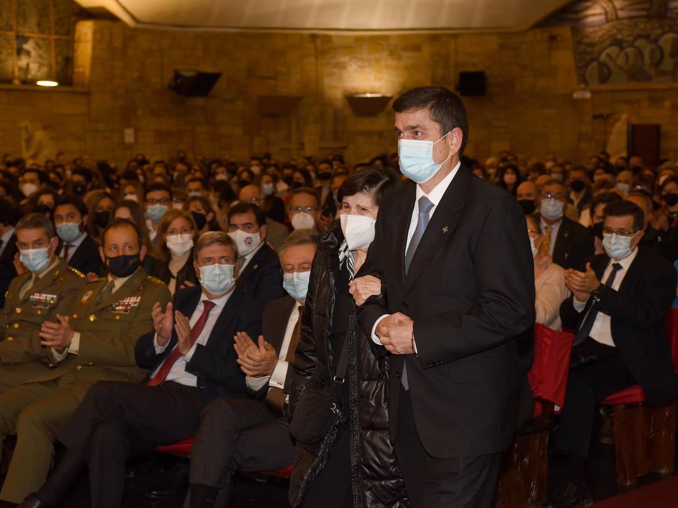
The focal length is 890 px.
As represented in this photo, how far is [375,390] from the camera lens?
2923mm

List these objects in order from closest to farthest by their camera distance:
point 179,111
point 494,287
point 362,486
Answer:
point 494,287
point 362,486
point 179,111

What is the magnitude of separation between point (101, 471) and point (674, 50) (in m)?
23.4

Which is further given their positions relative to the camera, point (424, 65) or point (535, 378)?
point (424, 65)

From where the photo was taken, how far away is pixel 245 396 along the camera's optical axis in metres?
4.55

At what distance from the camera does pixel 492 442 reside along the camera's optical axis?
99.1 inches

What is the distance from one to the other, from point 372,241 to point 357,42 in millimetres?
23419

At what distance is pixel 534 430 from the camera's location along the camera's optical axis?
4.37 metres

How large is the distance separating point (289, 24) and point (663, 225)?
18.0 m

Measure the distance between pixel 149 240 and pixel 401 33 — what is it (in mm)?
20179

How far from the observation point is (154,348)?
460cm

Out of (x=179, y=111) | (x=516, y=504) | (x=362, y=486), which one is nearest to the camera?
(x=362, y=486)

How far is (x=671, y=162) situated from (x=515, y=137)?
28.9 feet

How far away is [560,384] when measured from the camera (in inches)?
180

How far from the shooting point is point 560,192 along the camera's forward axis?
8.26m

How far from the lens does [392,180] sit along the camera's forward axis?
128 inches

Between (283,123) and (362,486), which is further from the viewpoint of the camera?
(283,123)

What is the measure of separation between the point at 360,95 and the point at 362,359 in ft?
75.9

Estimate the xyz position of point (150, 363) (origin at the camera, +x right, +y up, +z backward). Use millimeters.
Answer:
(-985, -571, -4656)

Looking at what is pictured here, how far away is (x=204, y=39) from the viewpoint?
80.6 feet

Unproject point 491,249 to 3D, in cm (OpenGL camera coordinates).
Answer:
(43, 1, -251)

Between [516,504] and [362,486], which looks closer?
[362,486]

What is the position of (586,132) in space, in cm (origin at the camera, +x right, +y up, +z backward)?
(703, 347, -2521)
